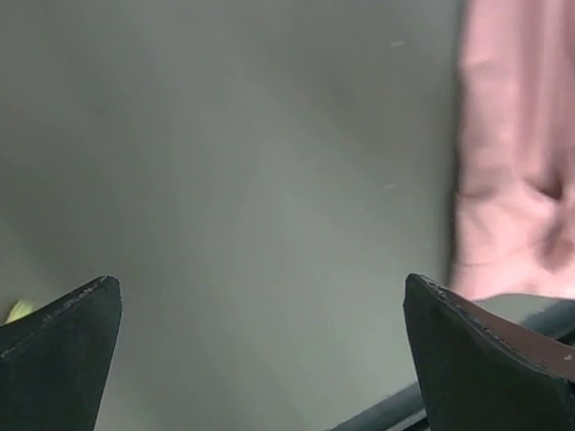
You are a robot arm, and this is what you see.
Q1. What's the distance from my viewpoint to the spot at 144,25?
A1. 11.5 inches

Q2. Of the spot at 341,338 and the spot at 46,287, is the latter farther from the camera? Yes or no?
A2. no

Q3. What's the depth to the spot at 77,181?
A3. 11.7 inches

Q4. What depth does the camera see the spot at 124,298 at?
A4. 12.4 inches

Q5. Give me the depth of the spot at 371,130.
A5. 13.0 inches

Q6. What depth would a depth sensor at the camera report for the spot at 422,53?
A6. 13.0 inches

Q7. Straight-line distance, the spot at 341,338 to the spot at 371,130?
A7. 5.8 inches

